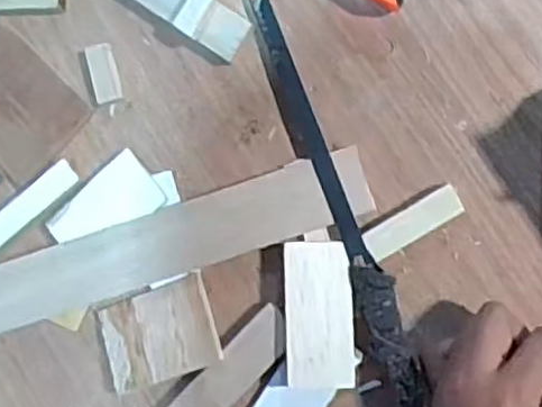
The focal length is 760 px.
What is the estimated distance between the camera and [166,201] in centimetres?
49.3

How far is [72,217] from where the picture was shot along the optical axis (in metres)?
0.508

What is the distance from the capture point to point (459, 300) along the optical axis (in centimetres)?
45.9

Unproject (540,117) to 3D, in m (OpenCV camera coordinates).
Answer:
(0.163, -0.052, 0.449)

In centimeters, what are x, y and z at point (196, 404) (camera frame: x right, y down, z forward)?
(-4.7, 12.6, 48.4)

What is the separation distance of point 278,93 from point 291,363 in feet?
0.552

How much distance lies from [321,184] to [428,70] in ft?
0.319

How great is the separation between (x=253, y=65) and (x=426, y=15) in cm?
11.4

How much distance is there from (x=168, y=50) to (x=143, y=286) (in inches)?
6.10

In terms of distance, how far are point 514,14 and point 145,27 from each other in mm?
237

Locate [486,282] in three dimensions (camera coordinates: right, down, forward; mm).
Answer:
(131, 48, 456)

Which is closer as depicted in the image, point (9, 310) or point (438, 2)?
point (438, 2)

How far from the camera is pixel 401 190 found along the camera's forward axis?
46.6 cm

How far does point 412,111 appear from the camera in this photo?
1.529 feet

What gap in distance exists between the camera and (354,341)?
1.515ft

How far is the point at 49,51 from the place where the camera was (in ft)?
1.688

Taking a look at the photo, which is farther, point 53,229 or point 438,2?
point 53,229

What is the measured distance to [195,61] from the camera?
0.494m

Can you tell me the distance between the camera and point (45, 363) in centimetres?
51.6

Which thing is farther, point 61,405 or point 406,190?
point 61,405

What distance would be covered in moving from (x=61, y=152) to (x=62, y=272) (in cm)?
7.9
